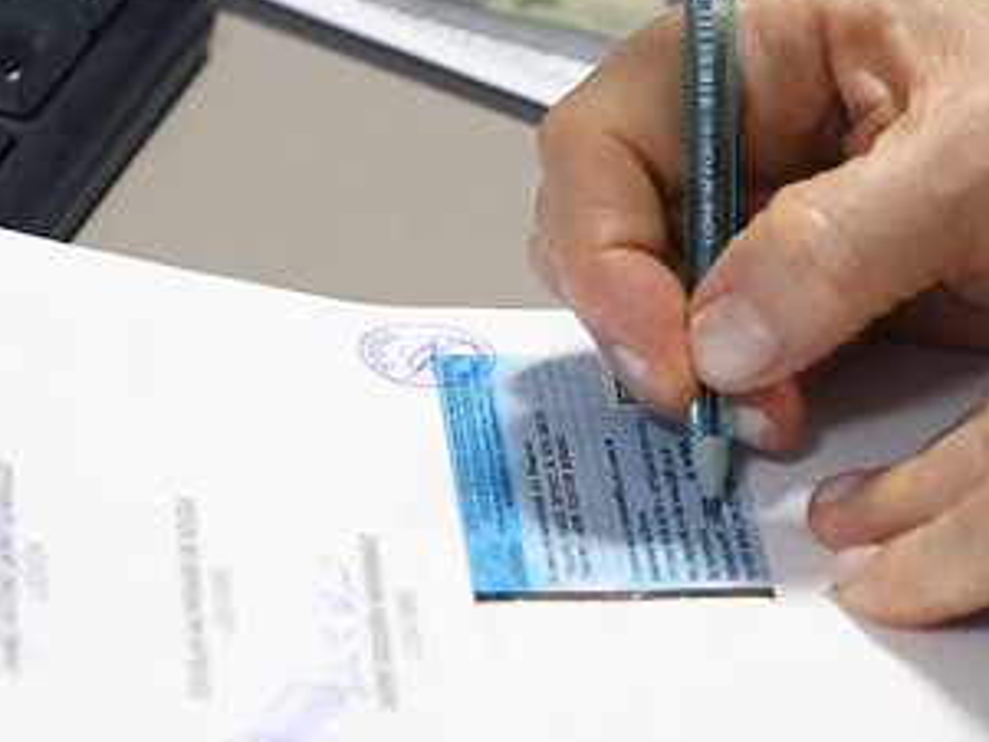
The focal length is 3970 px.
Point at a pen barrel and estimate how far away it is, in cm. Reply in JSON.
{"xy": [711, 31], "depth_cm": 58.7}
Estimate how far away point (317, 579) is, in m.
0.558
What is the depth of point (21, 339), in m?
0.583
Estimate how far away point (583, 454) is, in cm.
59.3
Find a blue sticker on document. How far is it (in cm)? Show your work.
Position in the image: (583, 490)
Edges: (438, 402), (763, 595)
Size in the image = √((763 − 438)² + (595 − 402)²) = 378 px
Real size ≈ 5.6 cm
Distance = focal length × real size / size in the image = 3970 × 5.6 / 378 = 58.8 cm
